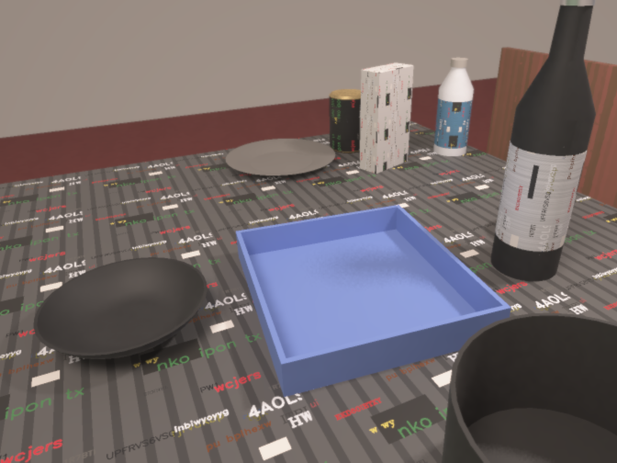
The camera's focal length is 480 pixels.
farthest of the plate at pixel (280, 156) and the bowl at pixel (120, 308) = The plate.
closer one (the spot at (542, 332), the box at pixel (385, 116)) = The spot at (542, 332).
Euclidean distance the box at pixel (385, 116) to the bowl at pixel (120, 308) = 51.3cm.
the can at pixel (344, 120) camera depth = 90.7cm.
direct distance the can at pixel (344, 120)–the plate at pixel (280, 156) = 14.0cm.
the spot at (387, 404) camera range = 39.2cm.
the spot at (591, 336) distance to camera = 33.4cm.
